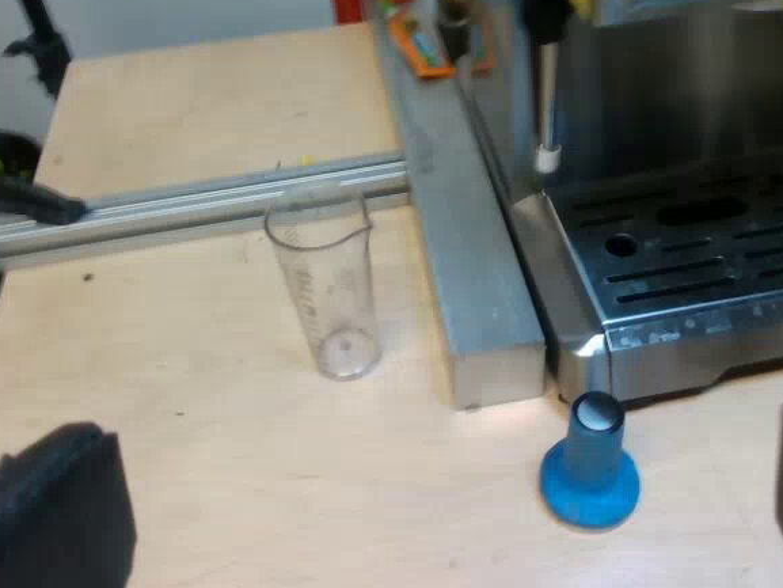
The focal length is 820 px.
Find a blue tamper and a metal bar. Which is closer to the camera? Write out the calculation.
Blue tamper: pixel (590, 461), depth: about 38.1 cm
Metal bar: pixel (468, 250), depth: about 48.1 cm
Compare the depths: 38.1 < 48.1
Closer: blue tamper
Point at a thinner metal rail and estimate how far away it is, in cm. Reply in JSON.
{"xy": [197, 203], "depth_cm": 56.7}
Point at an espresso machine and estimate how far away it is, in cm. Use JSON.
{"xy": [753, 114], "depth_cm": 50.1}
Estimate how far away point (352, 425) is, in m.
0.460
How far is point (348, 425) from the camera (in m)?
0.461
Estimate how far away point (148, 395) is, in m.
0.485
